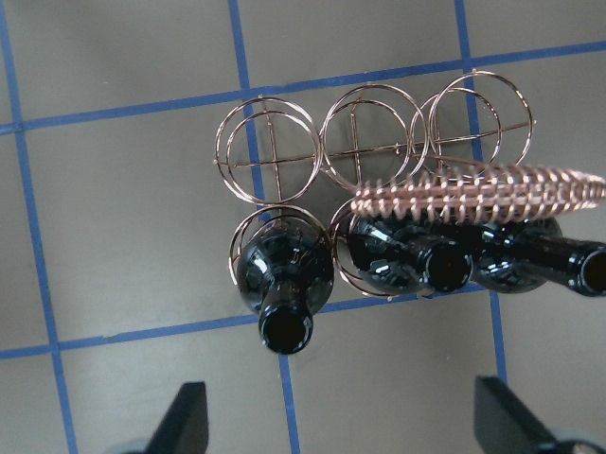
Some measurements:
I want to know how far the surface at (197,198) is from the surface at (384,194). (Unit: inches) Answer in JSON.
Answer:
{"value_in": 13.6}
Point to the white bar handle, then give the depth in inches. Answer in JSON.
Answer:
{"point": null, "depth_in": null}
Which is farther from the spot the photo was taken from, the coiled handle @ (473,196) or the surface at (53,375)? Answer in JSON.
Answer:
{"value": "surface at (53,375)"}
